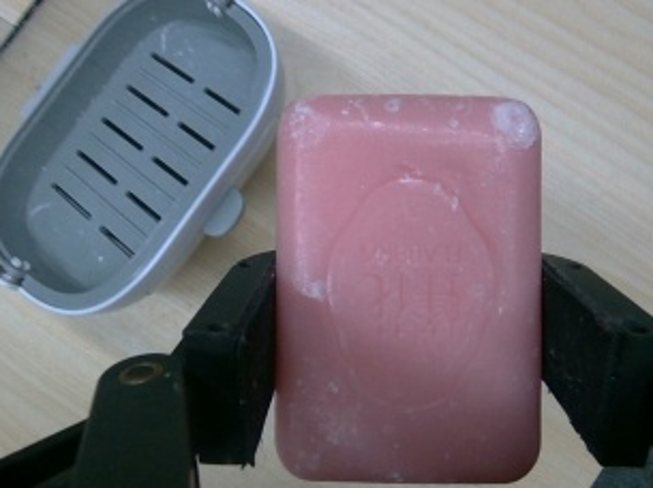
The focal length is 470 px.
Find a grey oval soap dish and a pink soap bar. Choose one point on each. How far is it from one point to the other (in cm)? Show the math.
Grey oval soap dish: pixel (120, 159), depth ≈ 18.7 cm
Pink soap bar: pixel (407, 170), depth ≈ 8.1 cm
Gap in the image plane ≈ 10.9 cm
Depth gap = 18.7 - 8.1 = 10.6 cm
Total distance = sqrt(gap in the image plane^2 + depth gap^2) = sqrt(10.9^2 + 10.6^2) = 15.2 cm
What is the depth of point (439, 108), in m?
0.083
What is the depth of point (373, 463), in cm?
8.1
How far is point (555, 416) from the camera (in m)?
0.210
